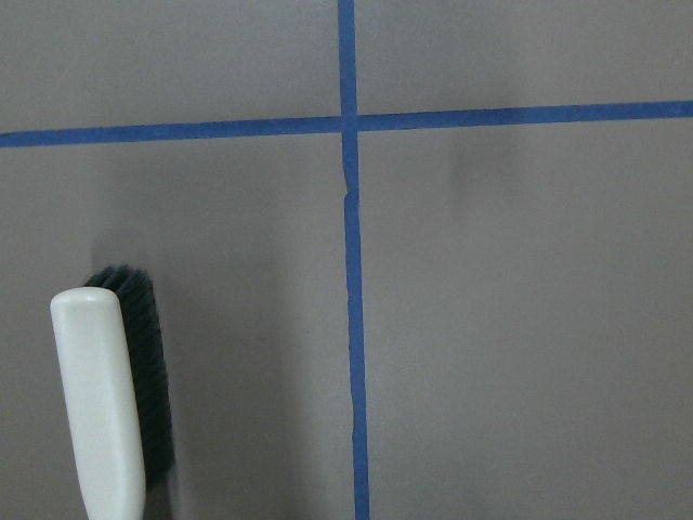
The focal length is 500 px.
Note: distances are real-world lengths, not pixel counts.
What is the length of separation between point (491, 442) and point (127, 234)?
11.05 inches

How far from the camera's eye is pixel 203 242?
329 millimetres

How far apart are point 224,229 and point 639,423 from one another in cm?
30.4

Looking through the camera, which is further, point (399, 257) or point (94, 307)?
point (399, 257)

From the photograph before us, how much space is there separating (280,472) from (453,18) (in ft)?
1.044

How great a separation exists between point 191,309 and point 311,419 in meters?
0.111

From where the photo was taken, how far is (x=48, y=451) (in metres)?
0.355

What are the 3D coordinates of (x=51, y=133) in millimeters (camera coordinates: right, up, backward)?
(-192, 81, -324)

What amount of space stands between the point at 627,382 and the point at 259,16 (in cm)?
33.4

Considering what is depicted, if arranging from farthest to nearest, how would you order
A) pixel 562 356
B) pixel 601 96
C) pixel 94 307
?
pixel 562 356 → pixel 601 96 → pixel 94 307

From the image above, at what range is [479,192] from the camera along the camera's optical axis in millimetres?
318

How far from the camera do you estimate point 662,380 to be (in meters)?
0.329

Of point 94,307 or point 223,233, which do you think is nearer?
point 94,307

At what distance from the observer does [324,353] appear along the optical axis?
33.6 centimetres

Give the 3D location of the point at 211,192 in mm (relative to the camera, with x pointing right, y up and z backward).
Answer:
(-88, 43, -325)

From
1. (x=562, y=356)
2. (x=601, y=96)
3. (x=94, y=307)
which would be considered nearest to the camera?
(x=94, y=307)

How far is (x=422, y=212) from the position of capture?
32.1 cm

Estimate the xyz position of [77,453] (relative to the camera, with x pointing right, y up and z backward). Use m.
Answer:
(-0.158, -0.114, -0.292)

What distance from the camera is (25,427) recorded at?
35.3 cm

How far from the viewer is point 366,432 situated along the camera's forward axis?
342 mm

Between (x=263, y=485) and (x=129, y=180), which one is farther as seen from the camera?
(x=263, y=485)

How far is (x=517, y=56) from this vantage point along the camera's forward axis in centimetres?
30.6

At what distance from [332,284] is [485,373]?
0.118m
